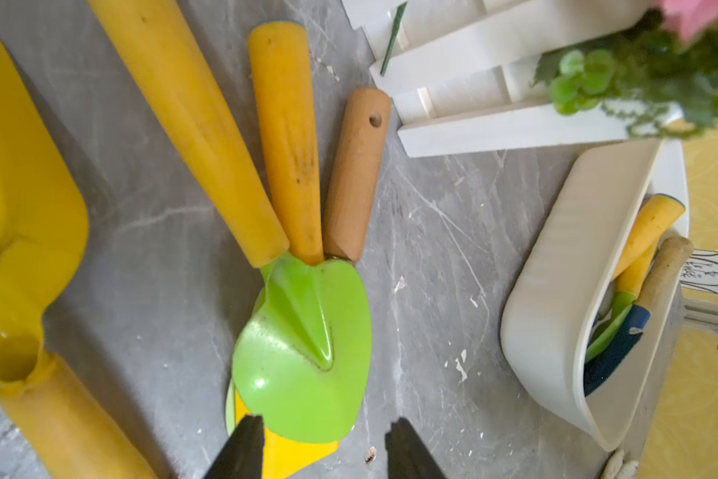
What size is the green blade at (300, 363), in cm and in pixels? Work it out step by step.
True size ≈ 8.0 cm
Opposite edges: (285, 439), (321, 263)
Apparent size = √((321 − 285)² + (439 − 263)²) = 180 px
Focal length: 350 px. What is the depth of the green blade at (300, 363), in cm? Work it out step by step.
Depth = focal length × true size ÷ apparent size = 350 × 8.0 ÷ 180 = 15.6 cm
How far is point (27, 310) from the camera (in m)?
0.10
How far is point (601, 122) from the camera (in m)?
0.13
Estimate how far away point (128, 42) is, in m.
0.11
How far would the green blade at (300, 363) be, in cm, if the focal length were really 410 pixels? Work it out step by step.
Depth = focal length × true size ÷ apparent size = 410 × 8.0 ÷ 180 = 18.2 cm
